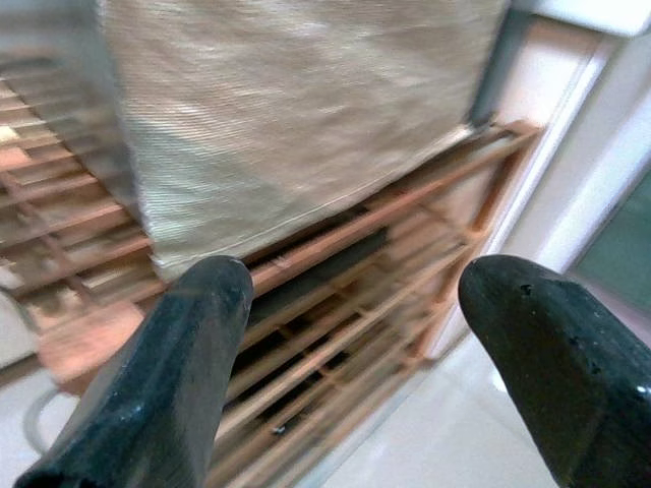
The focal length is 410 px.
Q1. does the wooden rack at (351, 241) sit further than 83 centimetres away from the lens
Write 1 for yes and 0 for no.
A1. 0

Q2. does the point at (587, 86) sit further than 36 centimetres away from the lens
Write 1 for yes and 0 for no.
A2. 1

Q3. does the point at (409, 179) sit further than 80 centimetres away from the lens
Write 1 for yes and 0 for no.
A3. 0

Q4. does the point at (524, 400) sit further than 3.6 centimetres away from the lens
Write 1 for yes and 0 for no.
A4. 1

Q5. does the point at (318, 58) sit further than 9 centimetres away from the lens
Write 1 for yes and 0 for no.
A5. 1

